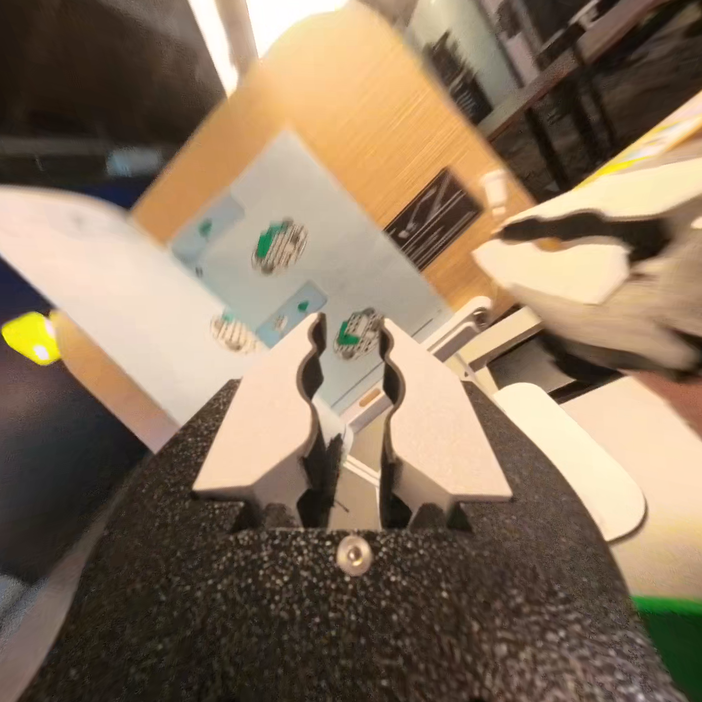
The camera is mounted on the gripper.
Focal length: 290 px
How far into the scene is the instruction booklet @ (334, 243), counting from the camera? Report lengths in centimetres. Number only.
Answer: 20.3
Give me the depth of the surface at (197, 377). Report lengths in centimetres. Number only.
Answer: 16.7
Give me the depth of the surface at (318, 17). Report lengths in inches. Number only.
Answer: 7.2
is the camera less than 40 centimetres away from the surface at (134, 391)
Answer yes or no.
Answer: yes
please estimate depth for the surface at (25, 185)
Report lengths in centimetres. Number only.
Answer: 107.1
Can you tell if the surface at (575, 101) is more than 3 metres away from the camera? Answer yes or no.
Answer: no
